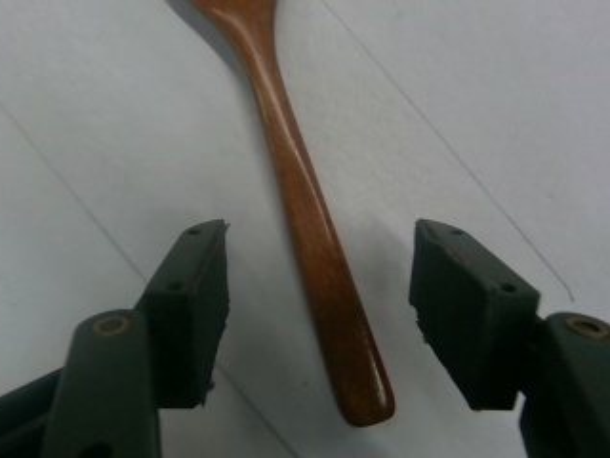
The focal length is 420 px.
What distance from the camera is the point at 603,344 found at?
0.207 feet

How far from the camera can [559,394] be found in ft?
0.195

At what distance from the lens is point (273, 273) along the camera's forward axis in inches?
4.85

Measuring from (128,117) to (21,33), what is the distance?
4.1cm

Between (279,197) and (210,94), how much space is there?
0.120 ft

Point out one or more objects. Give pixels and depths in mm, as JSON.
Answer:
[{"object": "wooden spoon", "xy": [300, 191], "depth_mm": 118}]

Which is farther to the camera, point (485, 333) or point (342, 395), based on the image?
point (342, 395)

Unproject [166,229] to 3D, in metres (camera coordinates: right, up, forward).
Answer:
(-0.041, 0.000, 0.122)

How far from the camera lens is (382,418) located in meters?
0.121

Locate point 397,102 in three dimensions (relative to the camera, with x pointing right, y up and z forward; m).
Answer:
(0.027, 0.037, 0.123)

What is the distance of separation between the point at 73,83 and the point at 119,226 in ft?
0.148

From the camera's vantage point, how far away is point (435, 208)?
0.124 meters

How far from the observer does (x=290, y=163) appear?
4.63 inches

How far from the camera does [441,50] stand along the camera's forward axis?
0.123 metres

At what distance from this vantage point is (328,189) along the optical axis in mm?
123

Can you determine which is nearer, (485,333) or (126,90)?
(485,333)

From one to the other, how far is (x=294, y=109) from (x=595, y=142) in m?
0.089
